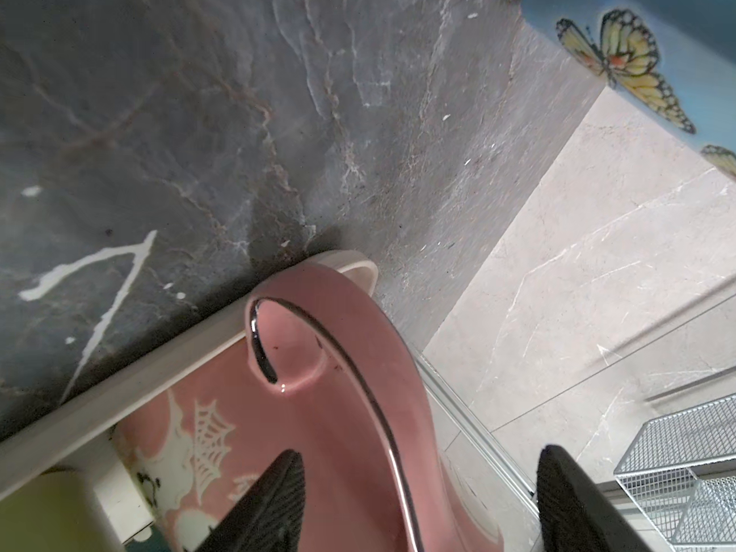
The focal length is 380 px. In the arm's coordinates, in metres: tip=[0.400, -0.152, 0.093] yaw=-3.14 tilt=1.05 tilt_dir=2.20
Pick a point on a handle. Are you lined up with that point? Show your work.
Handle: at (338, 356)
Going straight down, the gripper lands at: (408, 462)
Offset right in the image ≈ 0.005 m, ignoring height (the point only appears left of the landing spot because of the viewpoint)
Offset up in the image ≈ 0.013 m
Image right, in the arm's axes = (cos(yaw), sin(yaw)) = (cos(-3.14), sin(-3.14)) = (-1.000, -0.002)
Image up, in the arm's axes = (-sin(yaw), cos(yaw)) = (0.002, -1.000)
Move = offset right × image right + offset up × image up = 0.005 × (-1.000, -0.002) + 0.013 × (0.002, -1.000) = (-0.005, -0.013) m
New position = tip + move = (0.400, -0.152) + (-0.005, -0.013) = (0.395, -0.165) m
Distance to move = √((-0.005)² + (-0.013)²) = 0.014 m
Lined up (within 0.02 m)? 0.014 < 0.02, so yes
